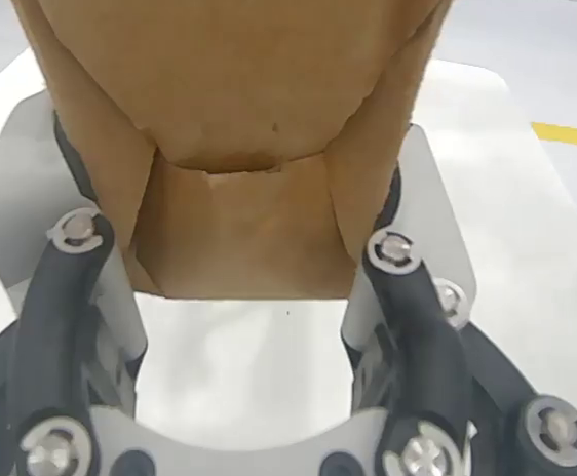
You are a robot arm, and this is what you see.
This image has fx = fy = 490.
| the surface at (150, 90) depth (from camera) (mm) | 79 |
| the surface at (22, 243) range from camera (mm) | 85 |
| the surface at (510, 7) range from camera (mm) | 2518 |
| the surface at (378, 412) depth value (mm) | 75 |
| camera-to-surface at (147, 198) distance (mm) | 100 |
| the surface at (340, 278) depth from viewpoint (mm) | 115 |
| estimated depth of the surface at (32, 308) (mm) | 77 |
